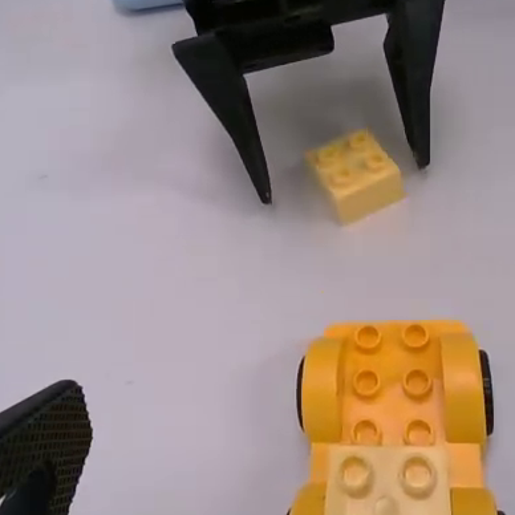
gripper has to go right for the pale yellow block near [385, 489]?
Yes.
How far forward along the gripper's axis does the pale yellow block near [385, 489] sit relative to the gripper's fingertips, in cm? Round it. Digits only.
2
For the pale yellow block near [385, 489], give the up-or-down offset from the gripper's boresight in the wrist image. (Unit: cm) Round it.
5 down
